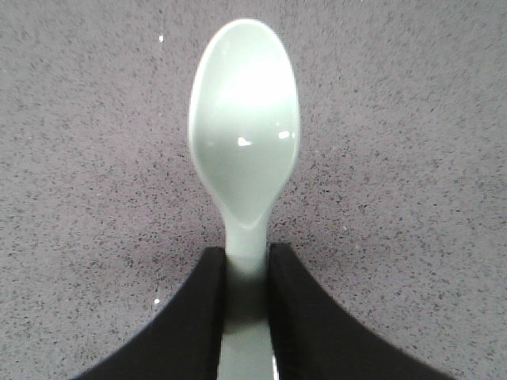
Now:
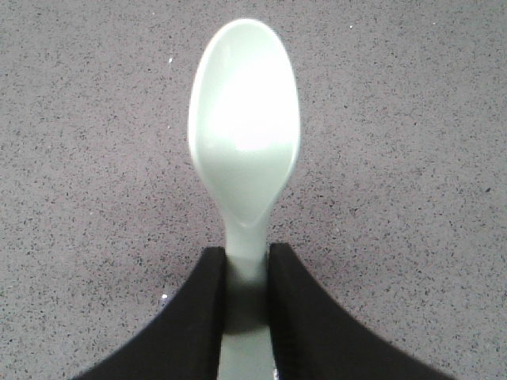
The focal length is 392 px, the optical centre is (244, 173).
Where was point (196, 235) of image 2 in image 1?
[191, 234]
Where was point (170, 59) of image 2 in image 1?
[161, 37]
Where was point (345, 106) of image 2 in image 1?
[355, 90]
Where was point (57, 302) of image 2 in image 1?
[42, 307]
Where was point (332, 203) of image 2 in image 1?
[339, 198]
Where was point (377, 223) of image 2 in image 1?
[388, 221]
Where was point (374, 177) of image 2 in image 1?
[386, 170]
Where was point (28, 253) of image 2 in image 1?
[9, 255]
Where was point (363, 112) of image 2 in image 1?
[374, 97]
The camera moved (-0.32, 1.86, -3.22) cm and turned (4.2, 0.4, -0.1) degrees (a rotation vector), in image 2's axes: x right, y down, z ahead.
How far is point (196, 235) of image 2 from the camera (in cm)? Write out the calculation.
In image 1: (191, 234)
Lens distortion: small
Corrected for the turn = (191, 234) rotated by (-4.2, -0.4, 0.1) degrees = (187, 264)
Disparity in y = 264 - 235 = 29 px
Pixels from centre = 264 - 173 = 91 px
Depth = (focal length * move down - pixels from centre * move ahead) / disparity = (392 * 1.86 - 91 * (-3.22)) / 29 = (729.12 - (-293.02)) / 29 = 1022.14 / 29 = 35.2 cm
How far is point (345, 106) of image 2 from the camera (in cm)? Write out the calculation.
In image 1: (355, 90)
Lens distortion: small
Corrected for the turn = (355, 90) rotated by (-4.2, -0.4, 0.1) degrees = (351, 120)
Disparity in y = 120 - 106 = 14 px
Pixels from centre = 120 - 173 = -53 px
Depth = (focal length * move down - pixels from centre * move ahead) / disparity = (392 * 1.86 - (-53) * (-3.22)) / 14 = (729.12 - 170.66) / 14 = 558.46 / 14 = 39.9 cm
